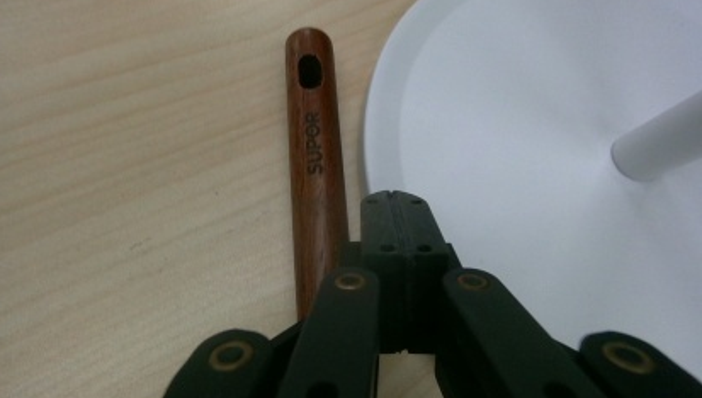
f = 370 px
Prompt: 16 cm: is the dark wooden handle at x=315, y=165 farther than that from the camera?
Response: No.

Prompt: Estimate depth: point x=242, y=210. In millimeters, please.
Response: 127

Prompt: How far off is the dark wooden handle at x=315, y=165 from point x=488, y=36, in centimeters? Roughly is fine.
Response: 9

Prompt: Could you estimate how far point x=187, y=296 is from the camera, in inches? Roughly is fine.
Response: 5

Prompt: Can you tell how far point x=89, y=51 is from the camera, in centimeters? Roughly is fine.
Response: 14

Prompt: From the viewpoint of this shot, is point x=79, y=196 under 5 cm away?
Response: No.

